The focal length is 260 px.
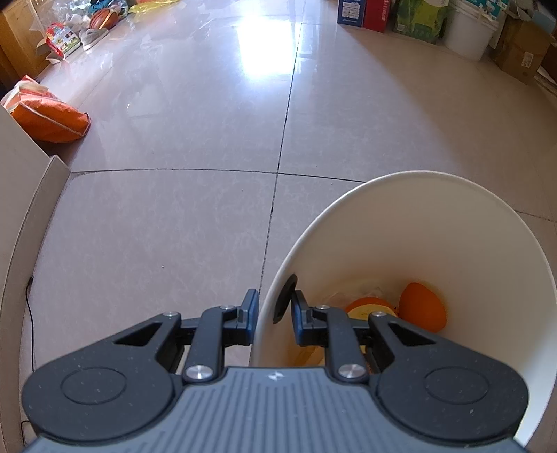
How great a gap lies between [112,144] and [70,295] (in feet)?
0.928

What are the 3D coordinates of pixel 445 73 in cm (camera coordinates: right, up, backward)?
(45.0, 41.8, -47.8)

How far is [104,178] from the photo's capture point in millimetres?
376

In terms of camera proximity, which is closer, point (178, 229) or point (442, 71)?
point (178, 229)

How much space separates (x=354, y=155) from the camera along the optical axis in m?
0.372

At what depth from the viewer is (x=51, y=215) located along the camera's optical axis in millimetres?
366

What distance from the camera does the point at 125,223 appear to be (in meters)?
0.340

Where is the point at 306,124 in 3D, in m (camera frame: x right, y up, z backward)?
(0.053, 0.176, -0.399)

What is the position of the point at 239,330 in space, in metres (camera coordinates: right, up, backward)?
(-0.014, -0.039, -0.099)

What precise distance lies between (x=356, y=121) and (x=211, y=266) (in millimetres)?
327

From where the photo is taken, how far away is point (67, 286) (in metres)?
0.308

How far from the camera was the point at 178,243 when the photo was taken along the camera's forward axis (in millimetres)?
329

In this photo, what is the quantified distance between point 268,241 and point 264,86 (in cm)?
30.9

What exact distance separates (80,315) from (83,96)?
23.86 inches

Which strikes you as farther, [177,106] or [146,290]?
[177,106]

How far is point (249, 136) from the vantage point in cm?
39.4

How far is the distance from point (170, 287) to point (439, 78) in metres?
0.723

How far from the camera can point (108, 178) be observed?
0.374 m

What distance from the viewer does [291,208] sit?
0.344 m

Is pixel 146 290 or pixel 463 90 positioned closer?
pixel 146 290

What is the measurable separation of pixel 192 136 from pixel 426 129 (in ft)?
1.393
